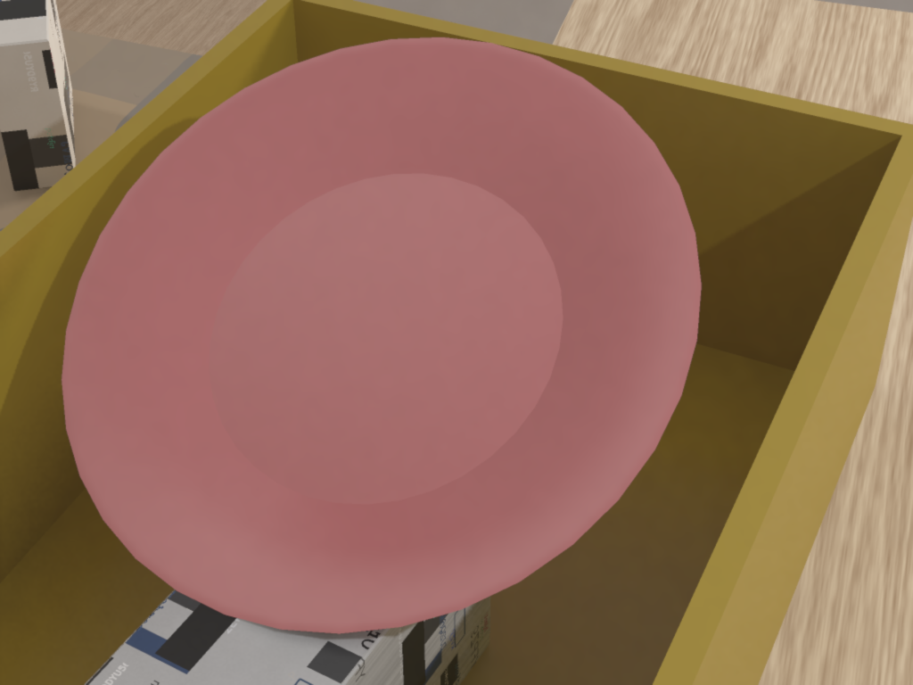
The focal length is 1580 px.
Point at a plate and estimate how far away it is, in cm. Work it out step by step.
Pixel: (381, 334)
Edge pixels: (84, 483), (679, 186)
Apparent size = sqrt((679 - 84)^2 + (483 - 186)^2) = 665 px
Real size: about 20.1 cm
Distance from the camera = focal length * real size / apparent size = 1580 * 20.1 / 665 = 47.8 cm
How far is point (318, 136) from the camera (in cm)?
52.7
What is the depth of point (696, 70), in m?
0.82
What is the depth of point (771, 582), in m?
0.47
